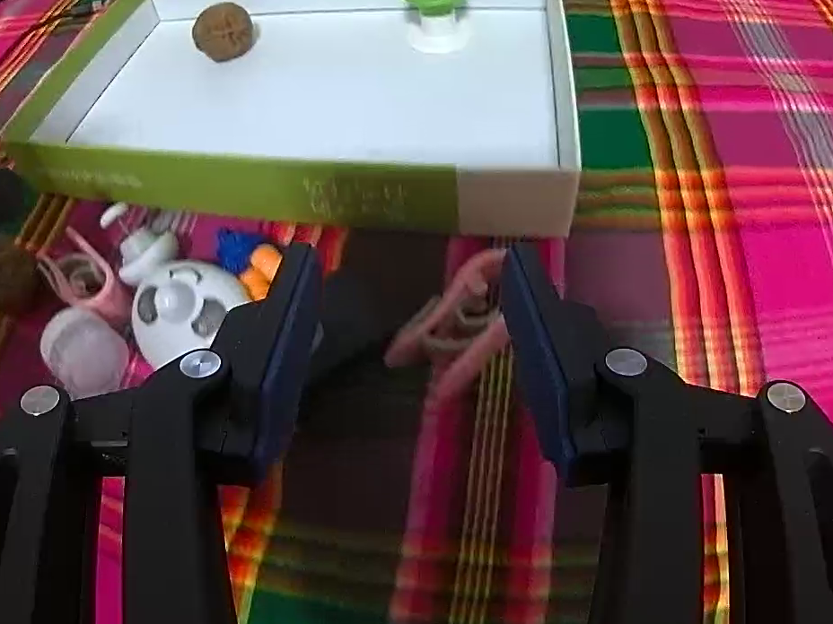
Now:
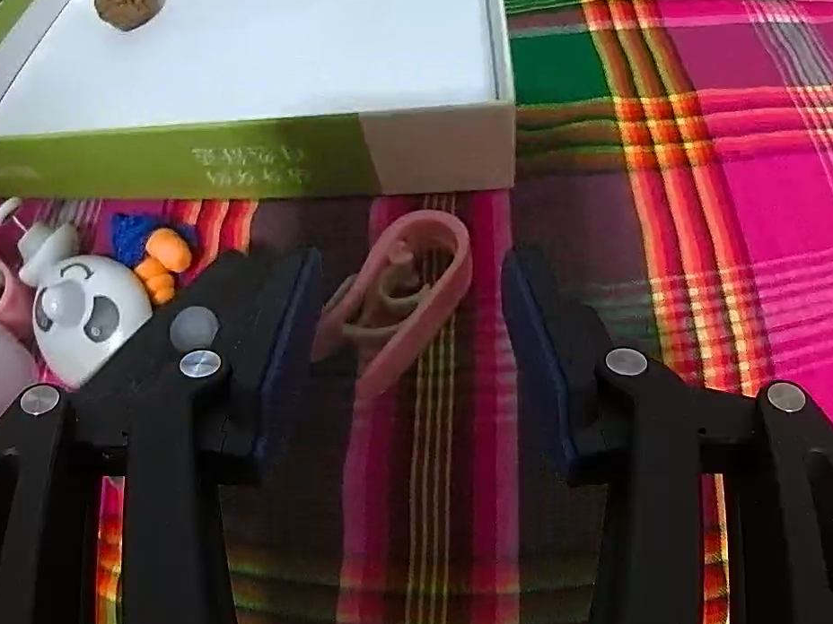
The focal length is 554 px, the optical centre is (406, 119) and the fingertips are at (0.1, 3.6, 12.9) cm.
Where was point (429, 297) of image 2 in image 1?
[500, 319]
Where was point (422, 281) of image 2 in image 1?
[490, 306]
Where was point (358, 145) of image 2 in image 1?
[449, 194]
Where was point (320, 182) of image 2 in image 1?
[408, 220]
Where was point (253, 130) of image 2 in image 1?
[355, 170]
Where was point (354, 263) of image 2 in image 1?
[435, 287]
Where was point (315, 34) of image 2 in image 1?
[400, 89]
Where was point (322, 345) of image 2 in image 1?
[403, 353]
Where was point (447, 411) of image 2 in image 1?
[503, 414]
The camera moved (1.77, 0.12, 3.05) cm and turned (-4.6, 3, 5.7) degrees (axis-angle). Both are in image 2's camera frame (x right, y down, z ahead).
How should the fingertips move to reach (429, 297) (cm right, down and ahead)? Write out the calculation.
In image 1: (500, 319)
Lens distortion: too large to triangulate
Depth ≈ 11.8 cm
Right of the camera = (x - centre x) * depth / focal length = (429 - 406) * 11.8 / 554 = 0.5 cm
Down from the camera = (y - centre y) * depth / focal length = (297 - 119) * 11.8 / 554 = 3.8 cm
From the fingertips = (right, down, depth) - fingertips = (0.5, 3.8, 11.8) - (0.1, 3.6, 12.9) = (0.4, 0.2, -1.1) cm
Between the fingers? yes
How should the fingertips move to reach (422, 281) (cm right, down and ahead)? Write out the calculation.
In image 1: (490, 306)
Lens distortion: too large to triangulate
Depth ≈ 13.2 cm
Right of the camera = (x - centre x) * depth / focal length = (422 - 406) * 13.2 / 554 = 0.4 cm
Down from the camera = (y - centre y) * depth / focal length = (281 - 119) * 13.2 / 554 = 3.9 cm
From the fingertips = (right, down, depth) - fingertips = (0.4, 3.9, 13.2) - (0.1, 3.6, 12.9) = (0.3, 0.3, 0.3) cm
Between the fingers? yes
